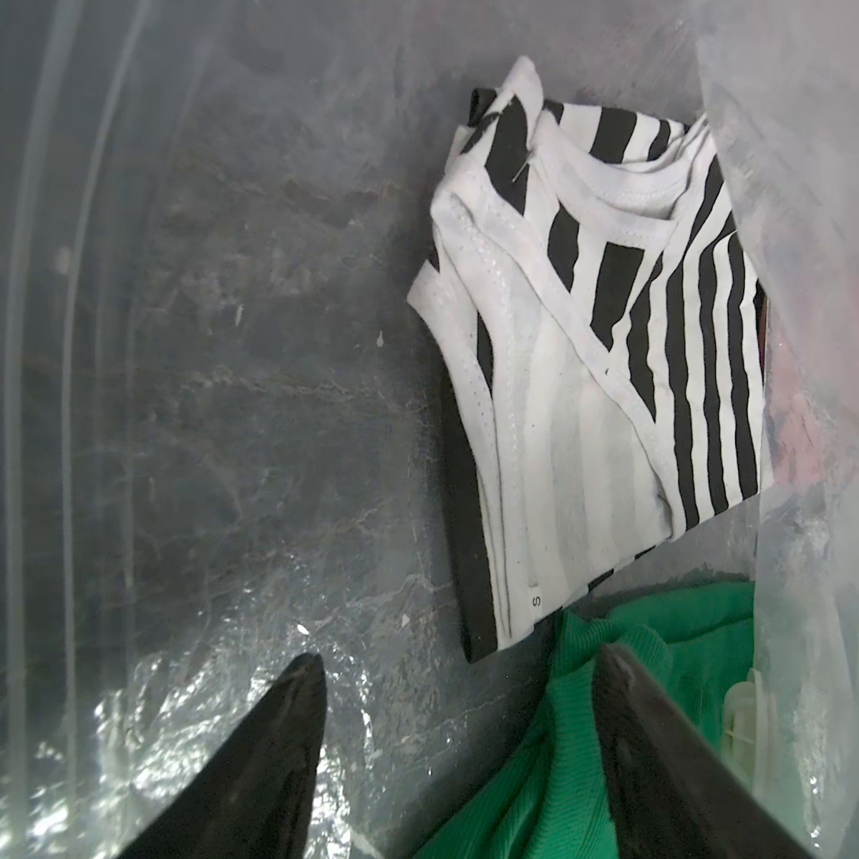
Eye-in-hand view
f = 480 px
Aiming the tool tip at the cloth at (588, 296) without moving forward requires 50 mm right and 44 mm up.
The forward offset of the cloth at (588, 296) from the gripper's fingertips along the tool axis is 124 mm.
